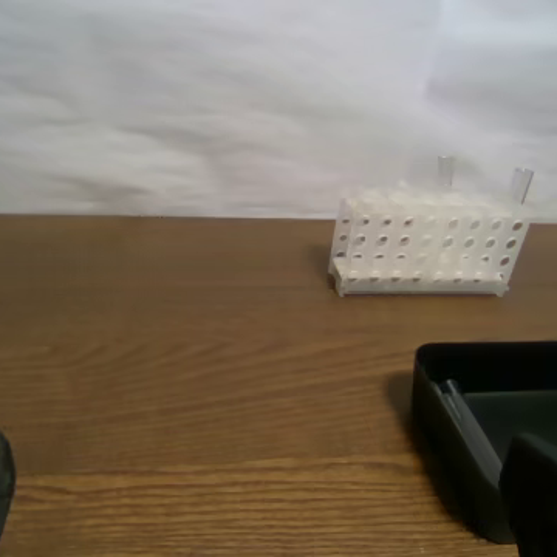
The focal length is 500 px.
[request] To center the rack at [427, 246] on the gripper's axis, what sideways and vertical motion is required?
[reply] Right: 6.1 inches, then down: 4.3 inches
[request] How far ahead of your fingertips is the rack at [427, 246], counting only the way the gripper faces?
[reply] ~14.7 inches
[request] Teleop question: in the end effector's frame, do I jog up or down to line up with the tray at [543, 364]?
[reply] Down
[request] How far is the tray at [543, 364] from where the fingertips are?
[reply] ~13.8 inches
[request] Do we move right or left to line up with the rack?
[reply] Right
